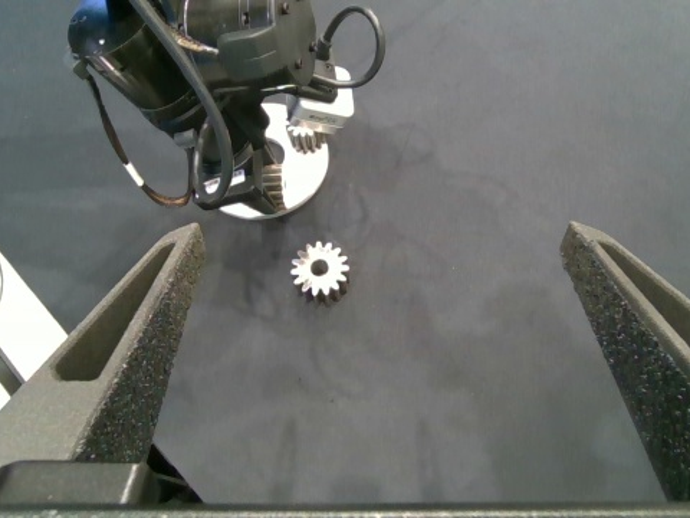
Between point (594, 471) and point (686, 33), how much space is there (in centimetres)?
48.7

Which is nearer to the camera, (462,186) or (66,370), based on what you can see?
(66,370)

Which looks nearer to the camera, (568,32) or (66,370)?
(66,370)

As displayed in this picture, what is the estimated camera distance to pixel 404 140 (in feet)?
1.589

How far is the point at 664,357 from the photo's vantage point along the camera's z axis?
0.085m

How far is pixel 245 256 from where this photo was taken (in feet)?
1.448

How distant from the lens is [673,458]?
8.2cm

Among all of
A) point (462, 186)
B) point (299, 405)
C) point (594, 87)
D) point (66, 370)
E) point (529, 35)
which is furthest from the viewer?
point (529, 35)

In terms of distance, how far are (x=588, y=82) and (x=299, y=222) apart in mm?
347

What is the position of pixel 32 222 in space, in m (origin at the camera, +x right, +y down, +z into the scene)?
(-0.318, -0.037, 0.468)

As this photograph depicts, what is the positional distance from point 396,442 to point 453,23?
18.24 inches

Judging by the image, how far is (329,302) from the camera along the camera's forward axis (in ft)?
1.382

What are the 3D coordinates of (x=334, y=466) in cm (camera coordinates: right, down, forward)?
(-0.9, 16.5, 37.0)

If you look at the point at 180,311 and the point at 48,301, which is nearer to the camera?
the point at 180,311

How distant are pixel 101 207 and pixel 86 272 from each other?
0.071m

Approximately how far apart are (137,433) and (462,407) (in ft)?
1.119

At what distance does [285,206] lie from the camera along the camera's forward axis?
448 millimetres

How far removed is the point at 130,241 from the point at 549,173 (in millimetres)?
419

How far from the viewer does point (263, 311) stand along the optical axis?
16.58 inches

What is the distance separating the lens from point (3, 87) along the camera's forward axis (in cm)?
54.0

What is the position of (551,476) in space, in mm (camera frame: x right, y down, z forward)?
(160, 169, 361)

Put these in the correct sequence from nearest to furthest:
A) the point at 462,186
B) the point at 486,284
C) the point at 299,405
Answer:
the point at 299,405, the point at 486,284, the point at 462,186

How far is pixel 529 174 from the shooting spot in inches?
18.20
